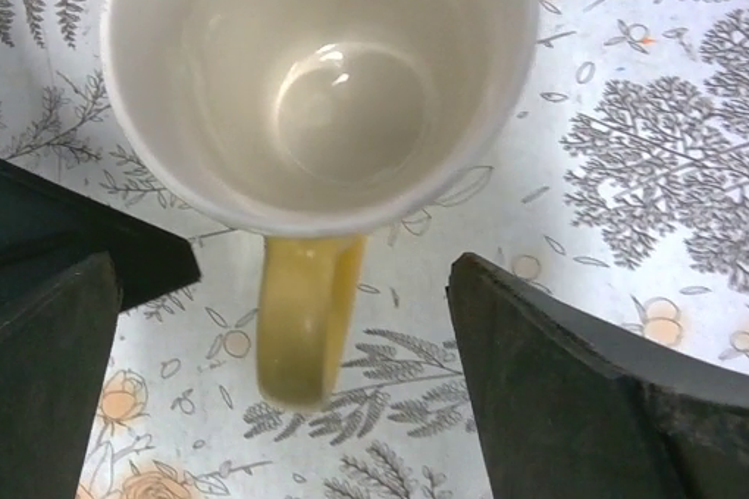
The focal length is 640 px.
(1) When a scanner sweeps this picture from top to bottom, does it reach the mug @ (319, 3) earlier than the yellow handle?
Solution: yes
(2) Moving the mug and the yellow handle only sideways so that one eclipses the other as seen from the camera, which gets eclipsed, the yellow handle or the mug?
Solution: the mug
(3) Suppose someone stood far beyond both objects, looking straight back toward the camera. Which would be farther from them, the mug or the yellow handle?
Solution: the yellow handle
